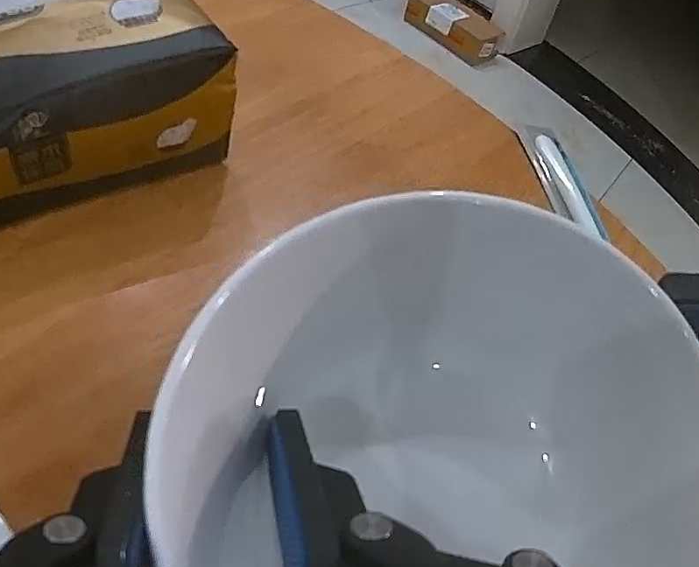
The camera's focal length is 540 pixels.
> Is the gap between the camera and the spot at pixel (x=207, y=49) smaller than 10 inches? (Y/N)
Y
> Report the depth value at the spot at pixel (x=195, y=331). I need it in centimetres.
9.4 centimetres.
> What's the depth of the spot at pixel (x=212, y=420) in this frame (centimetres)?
10.0 centimetres from the camera.
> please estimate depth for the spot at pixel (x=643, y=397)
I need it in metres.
Maybe 0.117 metres.
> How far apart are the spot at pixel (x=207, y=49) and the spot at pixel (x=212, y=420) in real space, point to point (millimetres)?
136 millimetres
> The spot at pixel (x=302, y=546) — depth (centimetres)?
About 7.4 centimetres.
